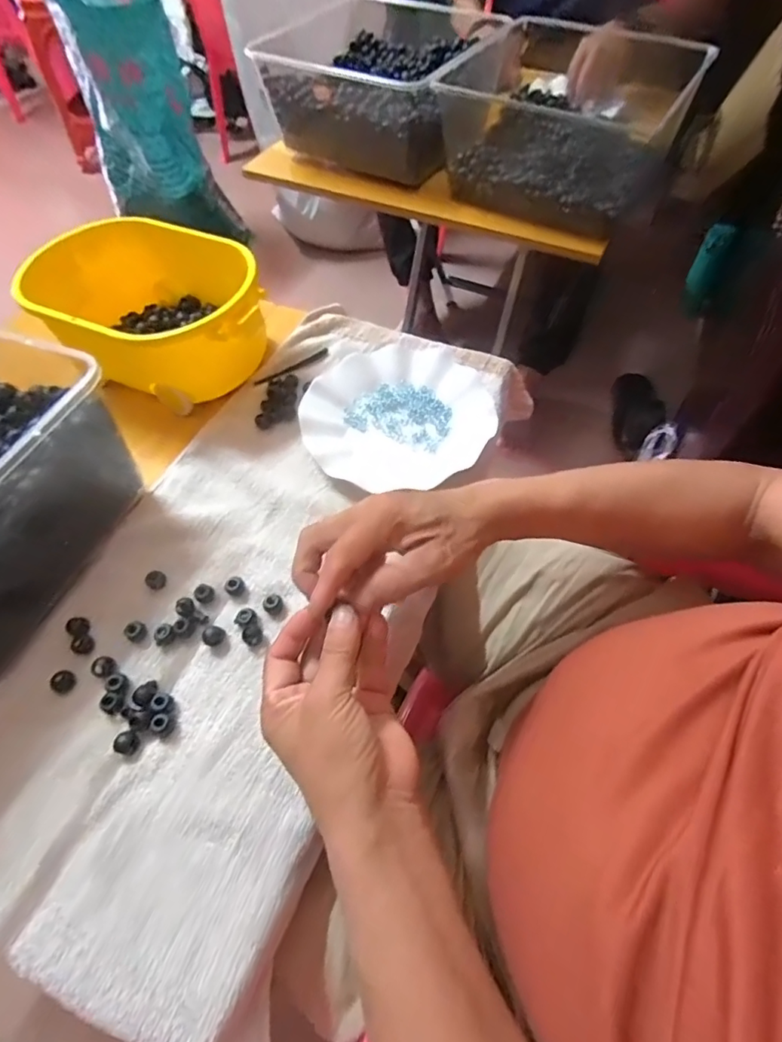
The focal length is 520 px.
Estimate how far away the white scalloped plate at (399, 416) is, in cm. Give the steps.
Endpoints: (297, 416), (499, 416)
Actual size ≈ 20.0 cm
Apparent size = 499 − 297 = 202 px
Distance = focal length × actual size ÷ apparent size = 520 × 20.0 ÷ 202 = 51.5 cm
